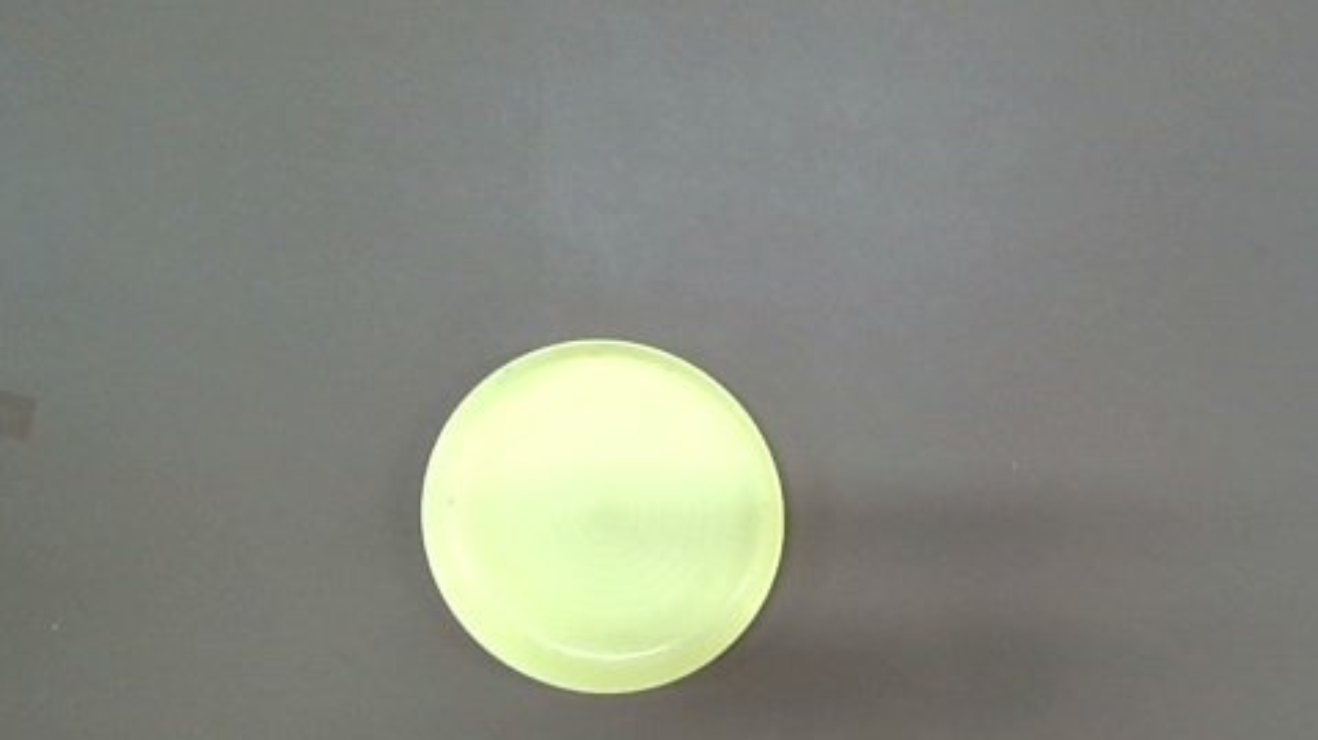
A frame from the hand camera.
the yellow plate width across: 19 cm.
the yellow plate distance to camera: 56 cm.
